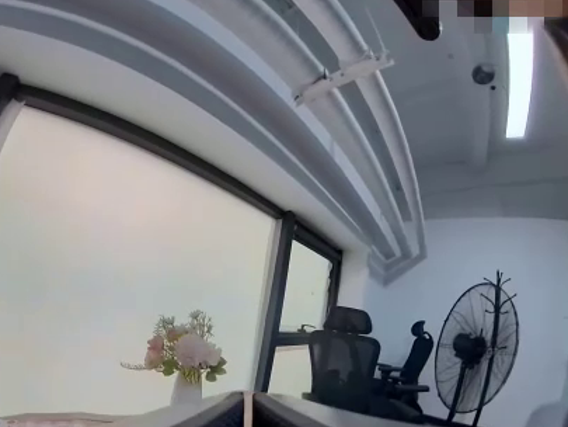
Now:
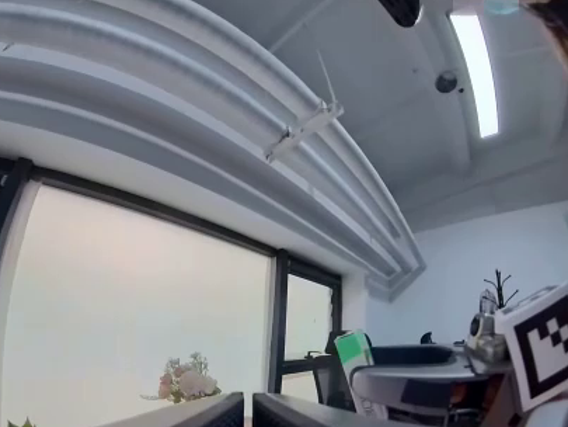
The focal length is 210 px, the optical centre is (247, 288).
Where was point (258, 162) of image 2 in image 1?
[283, 105]
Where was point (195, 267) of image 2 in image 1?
[194, 218]
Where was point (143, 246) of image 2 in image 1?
[136, 186]
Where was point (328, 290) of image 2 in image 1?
[329, 263]
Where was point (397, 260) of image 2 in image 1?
[400, 244]
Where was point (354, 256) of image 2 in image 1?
[360, 231]
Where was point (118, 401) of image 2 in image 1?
[95, 365]
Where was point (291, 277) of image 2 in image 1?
[294, 243]
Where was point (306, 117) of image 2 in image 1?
[349, 61]
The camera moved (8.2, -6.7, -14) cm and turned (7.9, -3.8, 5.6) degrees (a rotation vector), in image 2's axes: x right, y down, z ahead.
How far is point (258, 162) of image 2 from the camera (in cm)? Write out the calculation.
Match in image 1: (283, 105)
Lens distortion: too large to triangulate
Estimated depth ≈ 105.9 cm
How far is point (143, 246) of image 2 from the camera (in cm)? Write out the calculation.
Match in image 1: (136, 186)
Lens distortion: too large to triangulate
Estimated depth ≈ 107.6 cm
